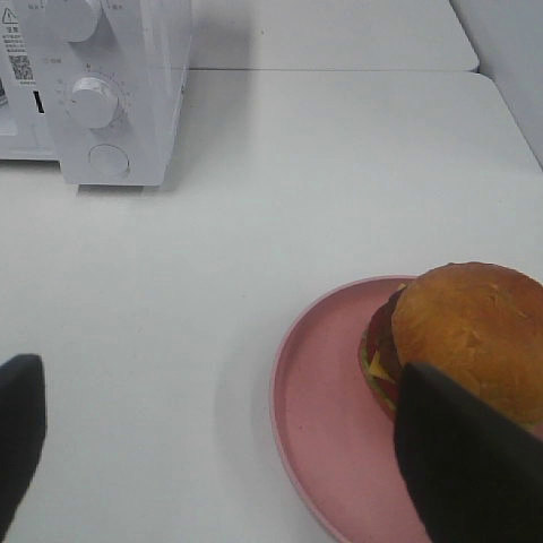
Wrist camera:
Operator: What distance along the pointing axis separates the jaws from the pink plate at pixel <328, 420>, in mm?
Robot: It's 195 mm.
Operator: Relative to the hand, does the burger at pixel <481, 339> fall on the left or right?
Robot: From what I can see, right.
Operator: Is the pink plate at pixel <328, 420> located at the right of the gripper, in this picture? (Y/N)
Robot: Y
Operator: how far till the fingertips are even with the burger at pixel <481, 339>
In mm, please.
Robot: 155 mm more.
